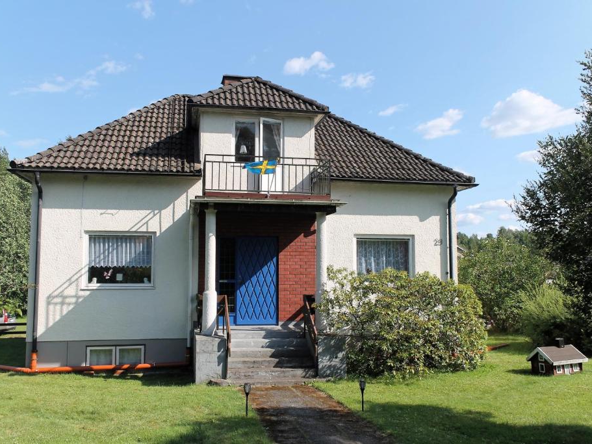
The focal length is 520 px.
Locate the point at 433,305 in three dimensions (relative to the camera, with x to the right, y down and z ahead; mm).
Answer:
(3140, 1912, 11878)

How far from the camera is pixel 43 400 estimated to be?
9211 millimetres

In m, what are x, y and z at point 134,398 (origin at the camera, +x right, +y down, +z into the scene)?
(-2.95, 3.23, 9.37)

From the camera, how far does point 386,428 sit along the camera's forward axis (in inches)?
300

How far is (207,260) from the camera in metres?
11.8

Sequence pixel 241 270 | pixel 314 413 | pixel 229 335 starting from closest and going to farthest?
pixel 314 413 → pixel 229 335 → pixel 241 270

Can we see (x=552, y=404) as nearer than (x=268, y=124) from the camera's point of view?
Yes

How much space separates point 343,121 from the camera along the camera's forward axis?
1712 centimetres

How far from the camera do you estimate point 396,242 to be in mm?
14613

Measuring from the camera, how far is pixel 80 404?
8.96 m

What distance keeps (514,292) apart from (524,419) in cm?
1347

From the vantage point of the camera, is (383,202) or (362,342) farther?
(383,202)

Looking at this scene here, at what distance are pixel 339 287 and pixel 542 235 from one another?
5990mm

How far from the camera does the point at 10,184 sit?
37.2 meters

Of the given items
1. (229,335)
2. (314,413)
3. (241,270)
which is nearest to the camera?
(314,413)

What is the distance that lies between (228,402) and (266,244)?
538 cm

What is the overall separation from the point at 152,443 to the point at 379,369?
6.04 m

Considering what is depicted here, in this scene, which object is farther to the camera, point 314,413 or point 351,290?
point 351,290

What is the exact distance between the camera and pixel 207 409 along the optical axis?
8521mm

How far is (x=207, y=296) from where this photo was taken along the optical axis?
11424 millimetres

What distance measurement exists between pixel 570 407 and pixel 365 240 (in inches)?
265

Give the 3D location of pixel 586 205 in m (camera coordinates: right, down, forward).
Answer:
(3.56, -0.21, 6.43)

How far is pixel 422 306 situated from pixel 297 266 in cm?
353
